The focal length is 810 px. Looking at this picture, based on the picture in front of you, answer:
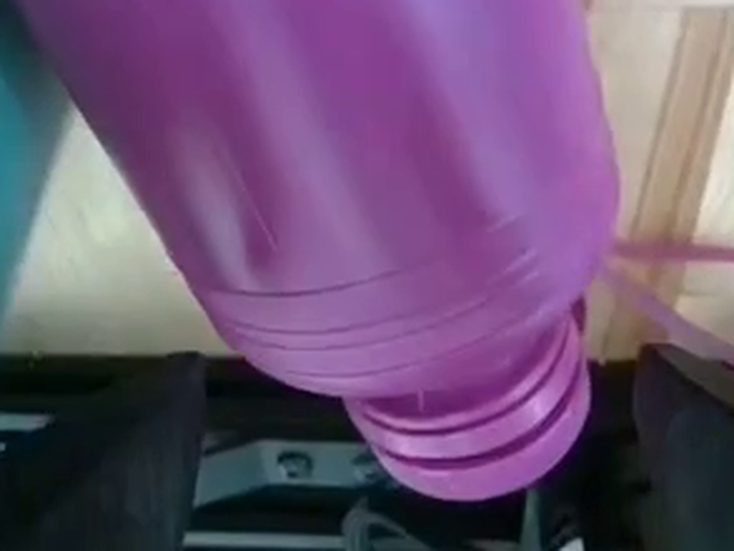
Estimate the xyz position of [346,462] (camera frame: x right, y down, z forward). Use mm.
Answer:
(-5, 47, 209)

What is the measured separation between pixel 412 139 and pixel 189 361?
42mm

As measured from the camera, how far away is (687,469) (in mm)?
94

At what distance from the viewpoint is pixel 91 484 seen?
7.1cm

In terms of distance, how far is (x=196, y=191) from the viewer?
0.12 meters

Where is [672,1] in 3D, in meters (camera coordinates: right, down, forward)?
(0.061, -0.055, 0.161)

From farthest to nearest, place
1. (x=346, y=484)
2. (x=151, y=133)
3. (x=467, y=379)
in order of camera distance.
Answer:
(x=346, y=484)
(x=467, y=379)
(x=151, y=133)

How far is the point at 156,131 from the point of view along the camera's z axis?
114 mm

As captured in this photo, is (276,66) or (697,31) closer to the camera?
(276,66)

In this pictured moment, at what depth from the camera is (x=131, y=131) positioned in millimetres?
116

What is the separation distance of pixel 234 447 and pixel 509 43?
0.452 feet

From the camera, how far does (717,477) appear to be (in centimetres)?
8.7

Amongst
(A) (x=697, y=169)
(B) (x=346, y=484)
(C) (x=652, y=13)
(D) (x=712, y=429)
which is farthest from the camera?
(B) (x=346, y=484)

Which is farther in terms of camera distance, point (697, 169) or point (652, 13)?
point (697, 169)

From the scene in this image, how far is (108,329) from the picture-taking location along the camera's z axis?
0.23m

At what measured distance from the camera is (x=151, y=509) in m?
0.09

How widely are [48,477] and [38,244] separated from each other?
158 millimetres

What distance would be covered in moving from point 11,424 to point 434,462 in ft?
0.45

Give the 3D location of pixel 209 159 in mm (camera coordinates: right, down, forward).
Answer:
(-22, -16, 114)

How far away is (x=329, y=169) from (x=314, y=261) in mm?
16

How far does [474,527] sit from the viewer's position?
215mm

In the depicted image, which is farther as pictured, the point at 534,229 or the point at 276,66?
the point at 534,229

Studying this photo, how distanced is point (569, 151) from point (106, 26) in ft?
0.23
